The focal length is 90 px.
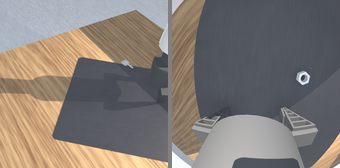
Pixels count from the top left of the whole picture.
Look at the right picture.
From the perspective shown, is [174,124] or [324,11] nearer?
[324,11]

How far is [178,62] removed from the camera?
12.4 cm

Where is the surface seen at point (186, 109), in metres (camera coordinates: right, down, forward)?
(-0.144, 0.051, 0.150)

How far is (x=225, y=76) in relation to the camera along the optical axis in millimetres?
125

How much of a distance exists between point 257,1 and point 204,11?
3.27 inches

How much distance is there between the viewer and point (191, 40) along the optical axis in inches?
4.44

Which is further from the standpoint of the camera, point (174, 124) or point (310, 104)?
point (174, 124)

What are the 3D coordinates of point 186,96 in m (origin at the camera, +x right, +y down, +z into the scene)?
(-0.132, 0.023, 0.141)

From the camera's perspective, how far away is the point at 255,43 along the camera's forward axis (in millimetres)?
110

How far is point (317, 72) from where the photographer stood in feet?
0.37

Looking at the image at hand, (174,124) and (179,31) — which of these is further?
(174,124)

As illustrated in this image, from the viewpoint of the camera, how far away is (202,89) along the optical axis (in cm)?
13.3

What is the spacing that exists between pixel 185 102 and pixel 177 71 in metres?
0.06

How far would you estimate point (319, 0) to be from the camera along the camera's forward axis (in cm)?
7.9

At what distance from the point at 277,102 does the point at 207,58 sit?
12.1cm

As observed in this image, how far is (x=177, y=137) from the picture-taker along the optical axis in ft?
0.63

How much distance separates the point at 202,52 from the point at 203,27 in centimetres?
4.1
